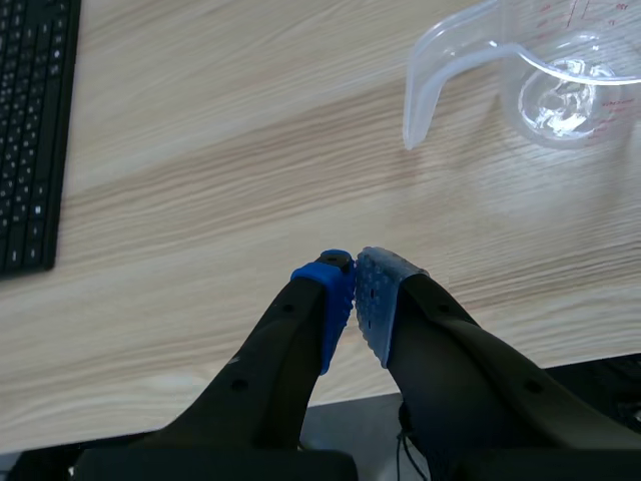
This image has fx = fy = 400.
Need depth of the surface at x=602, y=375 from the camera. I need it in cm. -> 37.0 cm.
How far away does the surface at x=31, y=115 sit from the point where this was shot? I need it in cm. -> 37.1 cm.
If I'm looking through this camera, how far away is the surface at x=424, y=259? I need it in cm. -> 23.7 cm.
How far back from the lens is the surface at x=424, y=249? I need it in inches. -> 9.4 in.
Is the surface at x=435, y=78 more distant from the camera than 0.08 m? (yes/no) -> Yes.
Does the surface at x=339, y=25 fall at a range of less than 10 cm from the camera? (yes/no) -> No.
